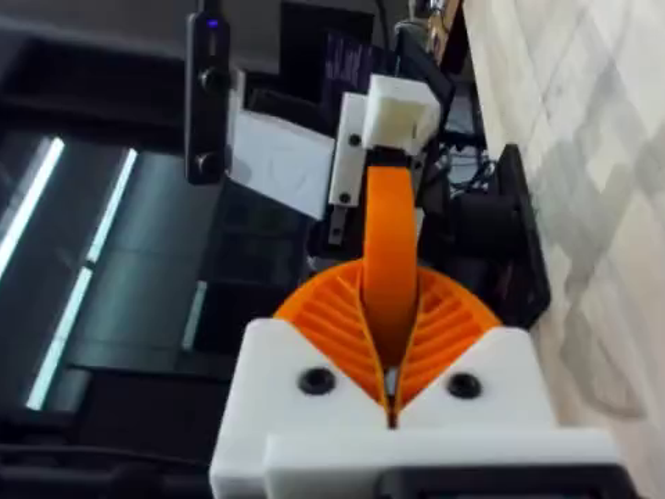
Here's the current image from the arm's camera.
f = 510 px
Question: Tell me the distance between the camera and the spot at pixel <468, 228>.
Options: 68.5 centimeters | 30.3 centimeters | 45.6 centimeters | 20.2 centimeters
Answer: 45.6 centimeters

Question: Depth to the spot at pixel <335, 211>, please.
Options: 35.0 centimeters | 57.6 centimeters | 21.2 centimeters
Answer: 35.0 centimeters

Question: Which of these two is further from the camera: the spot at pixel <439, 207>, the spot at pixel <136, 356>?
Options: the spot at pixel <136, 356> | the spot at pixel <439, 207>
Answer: the spot at pixel <136, 356>

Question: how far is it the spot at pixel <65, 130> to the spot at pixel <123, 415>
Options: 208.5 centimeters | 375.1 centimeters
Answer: 208.5 centimeters

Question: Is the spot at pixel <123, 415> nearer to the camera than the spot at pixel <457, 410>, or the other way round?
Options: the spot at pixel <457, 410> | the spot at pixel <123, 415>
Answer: the spot at pixel <457, 410>

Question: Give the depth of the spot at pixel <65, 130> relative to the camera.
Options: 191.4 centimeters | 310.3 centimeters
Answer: 310.3 centimeters

